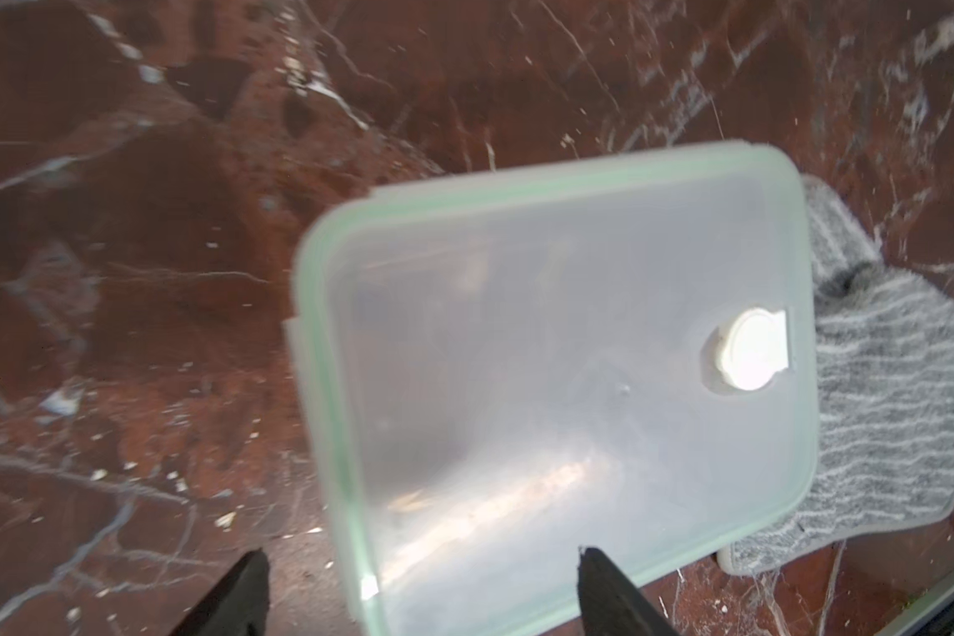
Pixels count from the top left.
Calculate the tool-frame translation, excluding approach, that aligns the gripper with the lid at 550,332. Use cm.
The alignment correction needed for the lid at 550,332 in the tool frame is 4.0 centimeters right and 2.8 centimeters up.

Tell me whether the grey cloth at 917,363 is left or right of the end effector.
Pretty sure it's right.

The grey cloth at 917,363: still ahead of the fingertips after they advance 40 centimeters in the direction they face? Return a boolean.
False

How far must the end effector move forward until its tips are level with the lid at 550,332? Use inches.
Something like 2.3 inches.

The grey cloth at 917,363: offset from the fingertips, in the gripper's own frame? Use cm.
Measured from the fingertips in the gripper's own frame, the grey cloth at 917,363 lies 31.1 centimeters right, 4.6 centimeters down and 16.4 centimeters forward.

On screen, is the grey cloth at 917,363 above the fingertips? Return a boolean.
True.

